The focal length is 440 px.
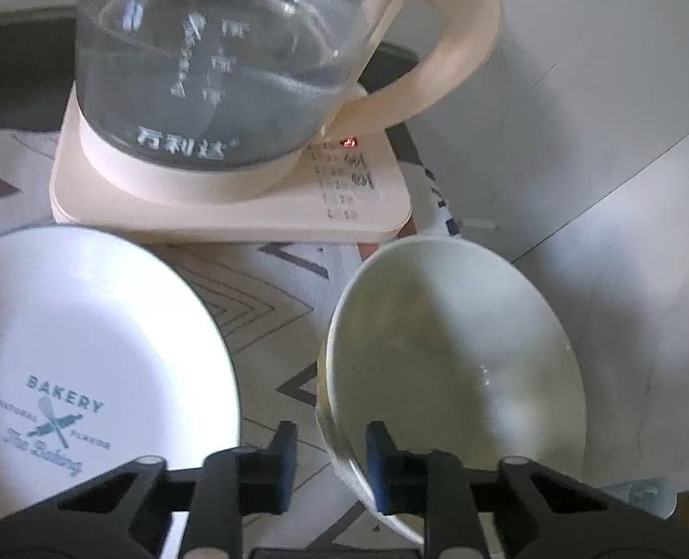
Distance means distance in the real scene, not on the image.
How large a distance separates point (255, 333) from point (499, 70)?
38.5 cm

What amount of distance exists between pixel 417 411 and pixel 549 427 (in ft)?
0.253

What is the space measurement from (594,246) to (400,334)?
733 millimetres

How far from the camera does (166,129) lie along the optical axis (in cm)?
17.2

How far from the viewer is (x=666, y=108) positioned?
0.493 meters

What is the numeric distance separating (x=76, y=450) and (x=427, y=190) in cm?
30.3

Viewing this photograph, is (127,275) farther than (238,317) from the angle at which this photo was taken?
No

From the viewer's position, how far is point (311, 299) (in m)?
0.254

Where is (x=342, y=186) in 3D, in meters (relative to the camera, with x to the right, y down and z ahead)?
(-0.001, -0.059, 0.274)

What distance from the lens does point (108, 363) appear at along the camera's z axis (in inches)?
7.39

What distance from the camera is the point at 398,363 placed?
0.217 meters

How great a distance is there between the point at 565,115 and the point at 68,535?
623mm

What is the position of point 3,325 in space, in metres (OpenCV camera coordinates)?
(-0.169, 0.018, 0.167)

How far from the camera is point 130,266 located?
19.0 centimetres

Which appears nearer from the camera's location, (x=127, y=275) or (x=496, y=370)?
(x=127, y=275)

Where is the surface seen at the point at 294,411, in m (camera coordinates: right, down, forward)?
(-0.026, 0.069, 0.219)

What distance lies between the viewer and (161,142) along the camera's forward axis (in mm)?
177

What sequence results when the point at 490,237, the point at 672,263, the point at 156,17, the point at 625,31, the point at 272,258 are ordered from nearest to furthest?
the point at 156,17 < the point at 272,258 < the point at 625,31 < the point at 672,263 < the point at 490,237

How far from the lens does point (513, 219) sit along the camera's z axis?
0.764m

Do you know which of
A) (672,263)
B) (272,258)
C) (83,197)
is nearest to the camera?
(83,197)

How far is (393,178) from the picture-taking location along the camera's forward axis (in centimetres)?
29.9

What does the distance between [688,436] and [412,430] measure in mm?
713

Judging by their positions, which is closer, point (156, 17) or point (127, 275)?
point (156, 17)
